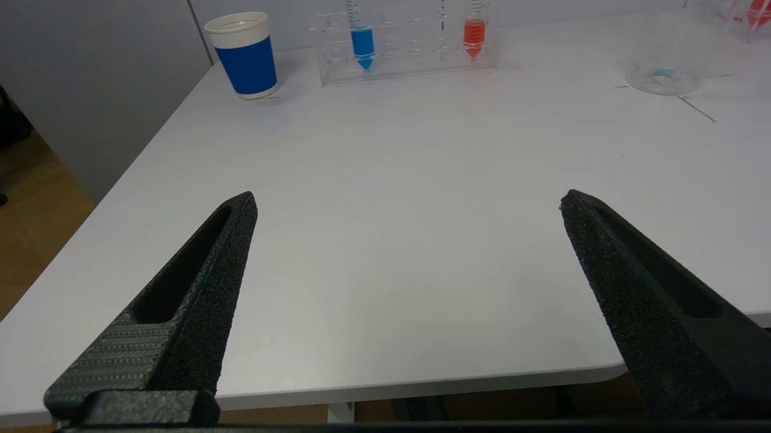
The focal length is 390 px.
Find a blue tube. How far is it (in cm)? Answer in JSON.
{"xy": [362, 47], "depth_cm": 53.0}
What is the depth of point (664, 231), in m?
0.28
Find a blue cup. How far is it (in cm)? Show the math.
Pixel: (244, 55)
Edge pixels: (220, 60), (273, 52)
Size in the image = √((273 - 220)² + (60 - 52)²) = 54 px
Actual size ≈ 6.7 cm
Depth = focal length · actual size / size in the image = 390 · 6.7 / 54 = 48.4 cm
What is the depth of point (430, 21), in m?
0.62
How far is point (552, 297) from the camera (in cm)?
24.4
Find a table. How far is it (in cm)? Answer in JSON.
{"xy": [385, 252], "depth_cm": 29.0}
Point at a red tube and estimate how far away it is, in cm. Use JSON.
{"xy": [473, 32], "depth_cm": 49.6}
